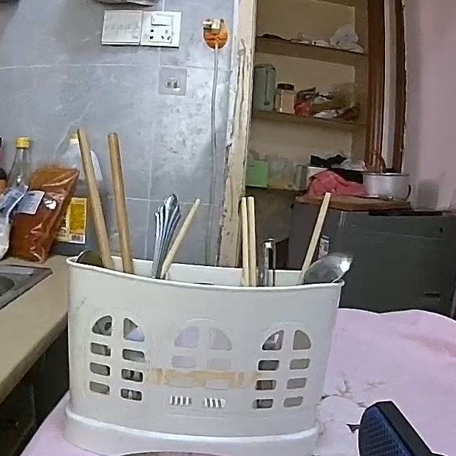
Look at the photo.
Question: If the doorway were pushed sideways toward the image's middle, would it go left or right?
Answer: left

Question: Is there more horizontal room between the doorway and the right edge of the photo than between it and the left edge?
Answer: no

